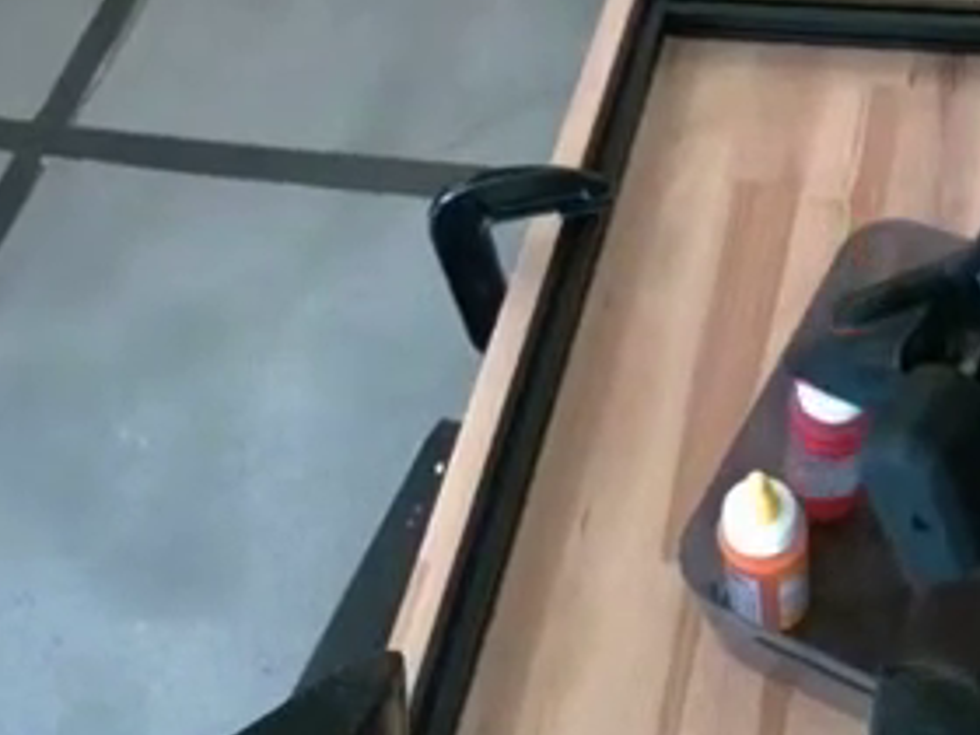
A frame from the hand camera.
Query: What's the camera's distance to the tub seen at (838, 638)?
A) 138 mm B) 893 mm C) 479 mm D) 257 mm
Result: C
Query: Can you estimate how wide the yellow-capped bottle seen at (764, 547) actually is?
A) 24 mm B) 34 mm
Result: B
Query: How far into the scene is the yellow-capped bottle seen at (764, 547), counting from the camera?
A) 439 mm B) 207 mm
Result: A
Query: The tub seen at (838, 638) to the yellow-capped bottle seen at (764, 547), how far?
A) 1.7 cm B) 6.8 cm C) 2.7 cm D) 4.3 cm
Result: B
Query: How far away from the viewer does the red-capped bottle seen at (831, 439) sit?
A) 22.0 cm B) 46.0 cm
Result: B
